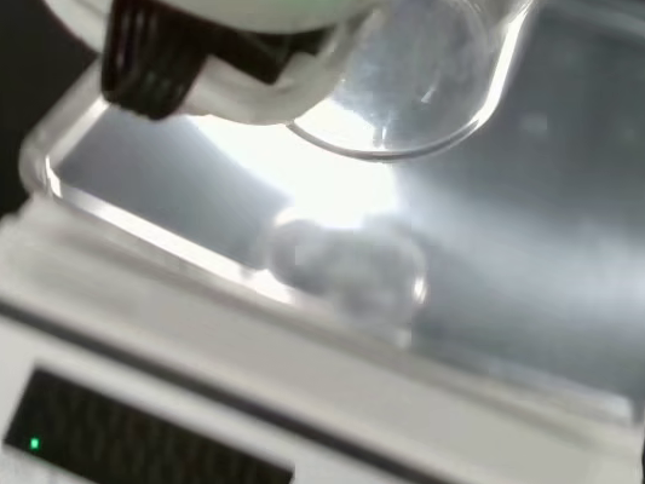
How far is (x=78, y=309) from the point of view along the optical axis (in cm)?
20.2

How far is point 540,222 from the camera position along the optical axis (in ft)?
0.737

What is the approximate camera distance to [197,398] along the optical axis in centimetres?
19.5

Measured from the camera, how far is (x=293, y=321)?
0.205 m

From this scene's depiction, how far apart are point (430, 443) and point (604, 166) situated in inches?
4.24

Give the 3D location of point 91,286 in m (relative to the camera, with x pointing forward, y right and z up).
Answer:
(0.205, -0.063, -0.012)

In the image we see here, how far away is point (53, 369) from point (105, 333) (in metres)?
0.016

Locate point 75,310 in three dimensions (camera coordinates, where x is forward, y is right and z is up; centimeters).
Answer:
(20.2, -6.6, -1.8)

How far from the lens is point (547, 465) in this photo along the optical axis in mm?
191

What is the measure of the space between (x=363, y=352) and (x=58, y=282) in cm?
8.6

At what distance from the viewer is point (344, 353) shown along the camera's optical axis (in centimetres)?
20.1

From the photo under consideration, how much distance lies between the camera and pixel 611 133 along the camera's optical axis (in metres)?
0.242

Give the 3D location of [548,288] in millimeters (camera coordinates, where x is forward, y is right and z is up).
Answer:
(214, 66, -14)

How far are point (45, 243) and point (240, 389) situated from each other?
7.0 cm

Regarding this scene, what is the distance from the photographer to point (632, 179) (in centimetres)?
23.3

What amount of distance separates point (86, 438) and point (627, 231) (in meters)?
0.166

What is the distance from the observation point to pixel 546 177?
232 millimetres

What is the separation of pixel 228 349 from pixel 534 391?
0.083 metres
